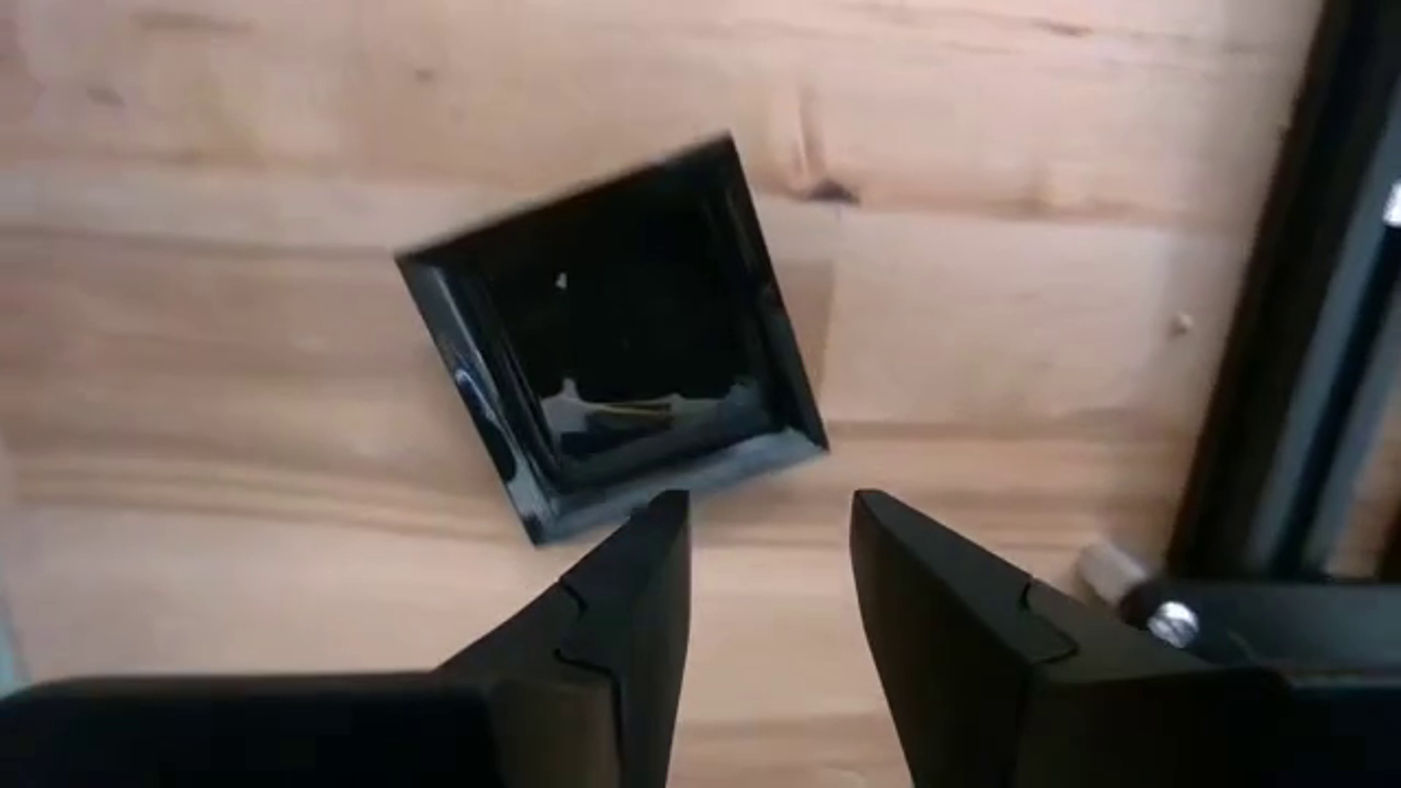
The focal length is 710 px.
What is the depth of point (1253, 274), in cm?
14.9
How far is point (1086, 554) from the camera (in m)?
0.170
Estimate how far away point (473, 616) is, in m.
0.166
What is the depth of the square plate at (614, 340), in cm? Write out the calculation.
Actual span ≈ 6.4 cm
Edges: (465, 407), (780, 291)
Span in pixels = sqrt((780 - 465)^2 + (407 - 291)^2) = 336 px
Depth = focal length * actual span / span in pixels = 710 * 6.4 / 336 = 13.5 cm
